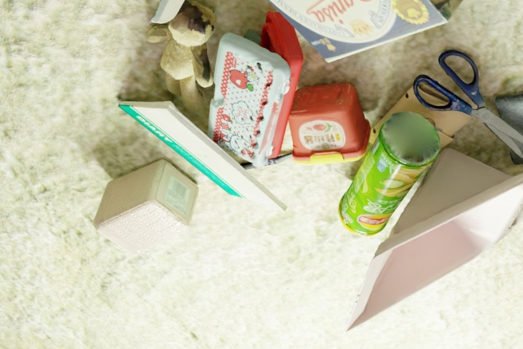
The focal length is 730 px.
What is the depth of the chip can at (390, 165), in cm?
89.8
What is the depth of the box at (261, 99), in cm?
81.0
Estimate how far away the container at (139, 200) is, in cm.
102.4
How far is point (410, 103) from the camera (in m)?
0.876
